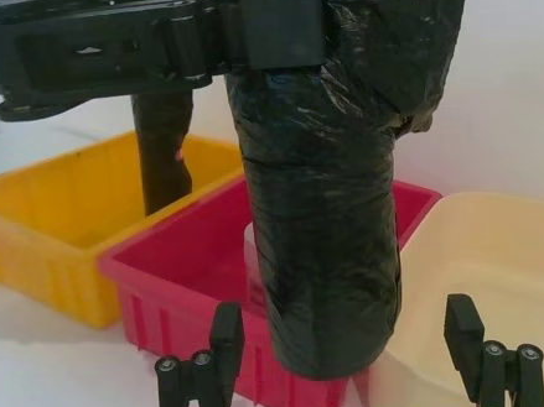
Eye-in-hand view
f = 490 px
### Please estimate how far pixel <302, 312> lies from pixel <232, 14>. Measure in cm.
8.8 cm

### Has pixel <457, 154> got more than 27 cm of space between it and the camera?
Yes

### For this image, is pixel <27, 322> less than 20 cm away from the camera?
No

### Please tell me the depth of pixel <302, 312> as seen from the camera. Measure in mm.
151 mm

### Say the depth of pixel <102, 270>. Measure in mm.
331 mm

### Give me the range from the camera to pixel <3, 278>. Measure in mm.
423 mm

